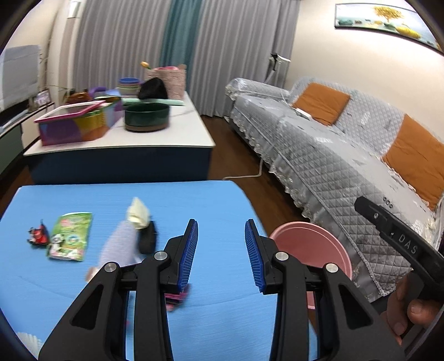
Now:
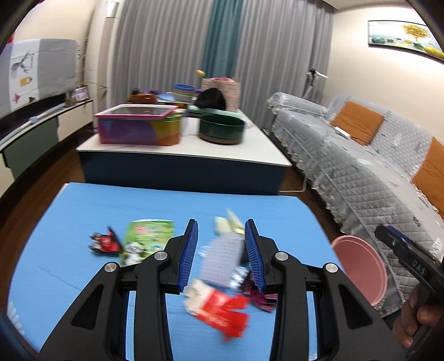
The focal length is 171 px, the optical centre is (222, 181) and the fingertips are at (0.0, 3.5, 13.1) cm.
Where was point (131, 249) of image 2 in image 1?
[54, 240]
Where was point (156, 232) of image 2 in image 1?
[76, 224]
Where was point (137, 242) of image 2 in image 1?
[60, 234]
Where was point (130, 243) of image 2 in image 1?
[55, 235]
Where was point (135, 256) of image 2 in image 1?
[56, 246]
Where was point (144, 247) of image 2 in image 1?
[64, 238]
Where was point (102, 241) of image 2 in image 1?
[35, 234]
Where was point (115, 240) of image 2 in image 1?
[44, 233]
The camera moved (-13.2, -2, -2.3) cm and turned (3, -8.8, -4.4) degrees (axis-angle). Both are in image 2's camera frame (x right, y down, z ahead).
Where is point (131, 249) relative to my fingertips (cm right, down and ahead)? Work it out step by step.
In image 1: (54, 240)
Lens distortion: too large to triangulate
Estimated depth ≈ 25.2 cm
Right of the camera ≈ -15.9 cm
Down from the camera ≈ 11.9 cm
Offset = (right, down, depth) - fingertips = (-15.9, 11.9, 25.2) - (0.0, 3.5, 13.1) = (-15.9, 8.4, 12.1) cm
Is that point where the fingertips would close? no
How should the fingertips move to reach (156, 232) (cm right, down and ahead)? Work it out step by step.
In image 1: (76, 224)
Lens distortion: too large to triangulate
Estimated depth ≈ 30.1 cm
Right of the camera ≈ -12.6 cm
Down from the camera ≈ 9.8 cm
Offset = (right, down, depth) - fingertips = (-12.6, 9.8, 30.1) - (0.0, 3.5, 13.1) = (-12.6, 6.3, 17.0) cm
Is that point where the fingertips would close? no
